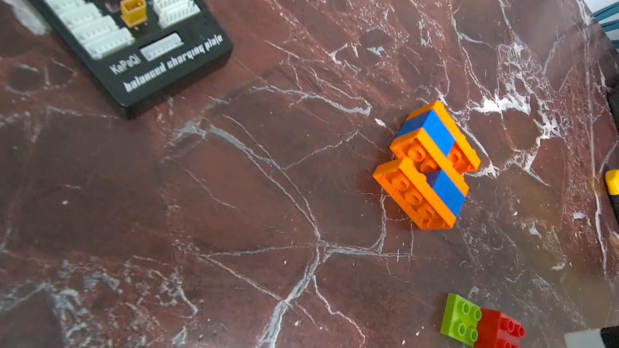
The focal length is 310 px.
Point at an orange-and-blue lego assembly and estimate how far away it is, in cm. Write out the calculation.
Position in the image: (431, 148)
Opposite edges: (396, 201), (466, 139)
Span in the image = sqrt((466 - 396)**2 + (201 - 139)**2) = 94 px
Physical span ~ 7.3 cm
Depth = focal length * physical span / span in the image = 310 * 7.3 / 94 = 24.1 cm
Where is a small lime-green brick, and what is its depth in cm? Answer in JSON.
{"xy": [462, 314], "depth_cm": 25.8}
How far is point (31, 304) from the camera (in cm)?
13.3
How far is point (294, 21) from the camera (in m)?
0.217
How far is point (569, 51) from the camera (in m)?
0.450
